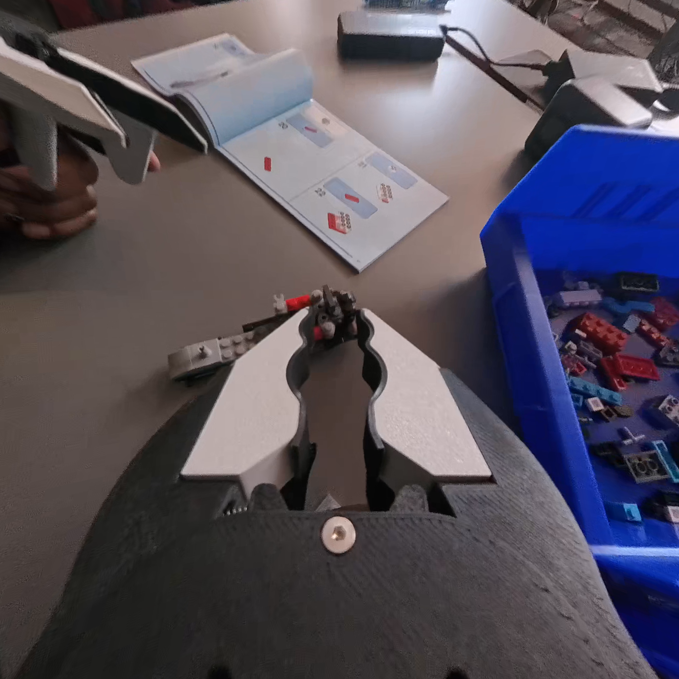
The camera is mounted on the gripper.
Input: Depth estimate for the spot at (157, 3), please. In mm, please. Number only.
Output: 816
Input: How far away from the viewer does the spot at (6, 214) sit, in mm? Number only.
Output: 206
Input: If I'm looking through this camera, how far away is the spot at (663, 492), in mm? Number only.
Output: 172
Input: How far back from the lens is the spot at (482, 184), in mm? Number only.
Output: 283
Input: distance from camera to the spot at (312, 267), in mm? Number only.
Output: 232
